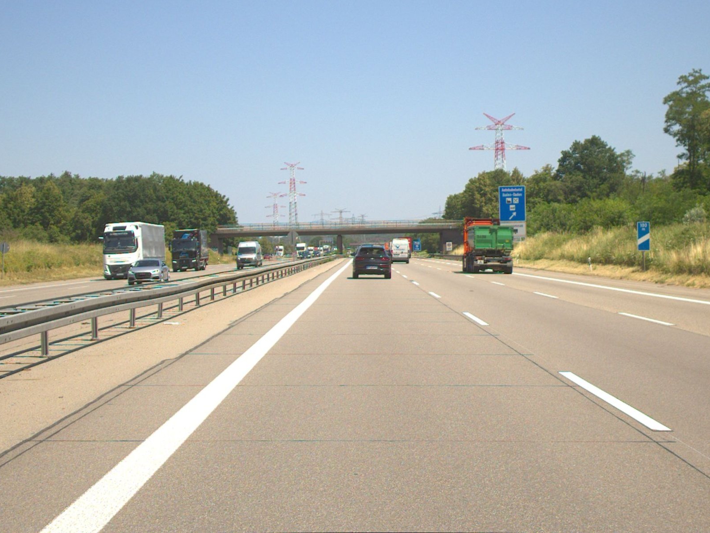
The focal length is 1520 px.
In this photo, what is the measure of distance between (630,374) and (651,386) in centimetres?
151

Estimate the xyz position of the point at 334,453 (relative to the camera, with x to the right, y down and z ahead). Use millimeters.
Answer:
(-151, 1365, 11182)

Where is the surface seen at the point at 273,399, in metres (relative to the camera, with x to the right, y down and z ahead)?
(-0.82, 1.32, 15.21)

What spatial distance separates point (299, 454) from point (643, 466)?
249 cm

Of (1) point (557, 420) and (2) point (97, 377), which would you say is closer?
(1) point (557, 420)

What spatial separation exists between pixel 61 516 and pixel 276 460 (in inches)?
95.5

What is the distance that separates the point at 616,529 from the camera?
8293 millimetres

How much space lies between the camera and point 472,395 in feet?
51.7

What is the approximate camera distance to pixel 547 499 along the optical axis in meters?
9.17

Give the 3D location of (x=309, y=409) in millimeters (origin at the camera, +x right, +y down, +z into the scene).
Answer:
(-429, 1329, 14234)

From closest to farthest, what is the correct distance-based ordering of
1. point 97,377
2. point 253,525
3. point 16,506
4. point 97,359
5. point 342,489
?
point 253,525 < point 16,506 < point 342,489 < point 97,377 < point 97,359

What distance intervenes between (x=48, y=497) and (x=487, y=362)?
36.6 ft

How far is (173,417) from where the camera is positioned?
44.8ft

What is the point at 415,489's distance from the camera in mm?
9664

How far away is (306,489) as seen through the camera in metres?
9.62

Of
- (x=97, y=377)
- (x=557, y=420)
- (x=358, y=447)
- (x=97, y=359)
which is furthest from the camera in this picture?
(x=97, y=359)

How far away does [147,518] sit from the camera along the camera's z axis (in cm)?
861

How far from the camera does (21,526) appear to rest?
837 centimetres

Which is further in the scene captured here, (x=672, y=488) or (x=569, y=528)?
(x=672, y=488)

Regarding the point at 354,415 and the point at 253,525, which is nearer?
the point at 253,525

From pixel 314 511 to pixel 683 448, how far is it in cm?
389

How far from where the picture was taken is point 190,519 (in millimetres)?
8563

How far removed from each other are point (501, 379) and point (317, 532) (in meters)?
9.65
